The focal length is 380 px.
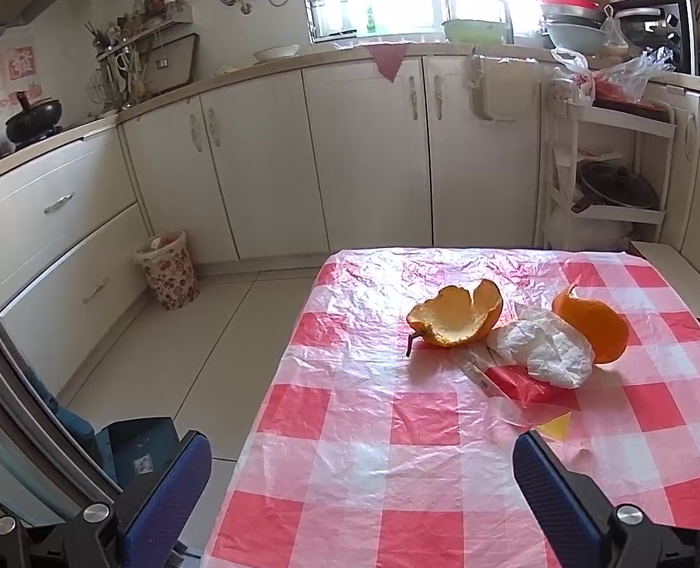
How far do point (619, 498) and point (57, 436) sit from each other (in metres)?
0.593

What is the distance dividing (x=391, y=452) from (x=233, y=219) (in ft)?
4.041

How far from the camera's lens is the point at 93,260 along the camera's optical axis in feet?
3.494

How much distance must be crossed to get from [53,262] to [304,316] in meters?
0.989

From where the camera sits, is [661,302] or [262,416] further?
[661,302]

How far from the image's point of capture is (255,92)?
108.3cm

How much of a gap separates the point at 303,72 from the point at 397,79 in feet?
0.943

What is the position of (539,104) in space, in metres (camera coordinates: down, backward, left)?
(-0.573, -0.958, -0.569)

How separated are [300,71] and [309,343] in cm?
99.2

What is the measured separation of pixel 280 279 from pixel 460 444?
1197 millimetres

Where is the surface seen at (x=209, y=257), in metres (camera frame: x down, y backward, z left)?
(-0.114, -1.431, 0.559)

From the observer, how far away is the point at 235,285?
4.606 feet

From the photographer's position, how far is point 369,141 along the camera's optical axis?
1.130 m

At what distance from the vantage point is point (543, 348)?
0.960ft

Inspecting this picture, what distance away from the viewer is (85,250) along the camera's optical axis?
103.4 cm

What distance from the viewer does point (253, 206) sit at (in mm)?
1301

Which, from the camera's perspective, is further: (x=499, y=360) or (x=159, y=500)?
(x=499, y=360)

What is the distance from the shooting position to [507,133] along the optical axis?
1.033m

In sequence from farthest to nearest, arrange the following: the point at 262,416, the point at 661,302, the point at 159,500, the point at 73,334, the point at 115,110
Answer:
the point at 115,110 > the point at 73,334 > the point at 661,302 > the point at 262,416 > the point at 159,500

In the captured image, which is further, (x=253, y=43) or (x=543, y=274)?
(x=253, y=43)

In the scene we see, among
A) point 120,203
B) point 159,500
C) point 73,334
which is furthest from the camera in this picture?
point 120,203

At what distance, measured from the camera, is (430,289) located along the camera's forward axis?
1.430 ft

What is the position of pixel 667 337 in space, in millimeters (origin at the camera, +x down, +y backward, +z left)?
(47, -304, -352)
